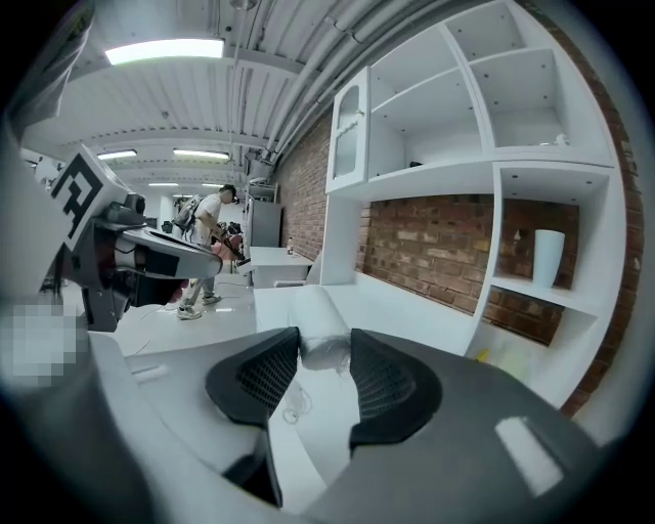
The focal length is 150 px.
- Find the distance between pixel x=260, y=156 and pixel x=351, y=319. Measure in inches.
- 156.7 inches.
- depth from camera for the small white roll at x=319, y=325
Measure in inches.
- 4.0 inches.
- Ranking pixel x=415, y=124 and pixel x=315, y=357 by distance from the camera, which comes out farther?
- Pixel x=415, y=124.
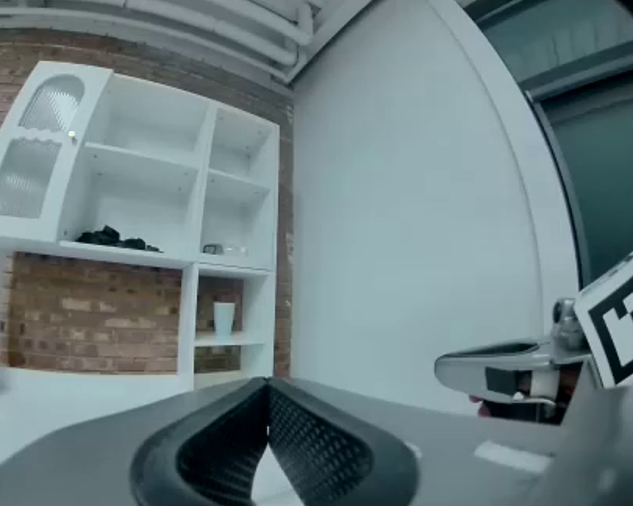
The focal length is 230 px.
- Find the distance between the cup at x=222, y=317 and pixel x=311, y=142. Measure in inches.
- 43.3 inches.
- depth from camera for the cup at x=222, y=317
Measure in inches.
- 30.3 inches.
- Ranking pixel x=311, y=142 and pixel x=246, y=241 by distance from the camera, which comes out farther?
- Pixel x=311, y=142.
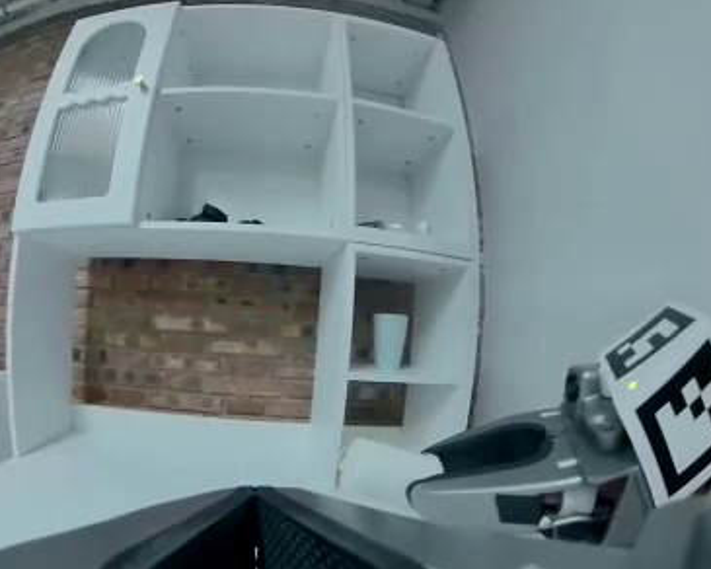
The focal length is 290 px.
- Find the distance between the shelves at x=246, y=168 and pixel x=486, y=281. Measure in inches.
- 34.1 inches.
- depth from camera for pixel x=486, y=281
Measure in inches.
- 42.5 inches.
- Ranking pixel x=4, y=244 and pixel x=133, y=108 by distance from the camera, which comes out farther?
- Pixel x=4, y=244.
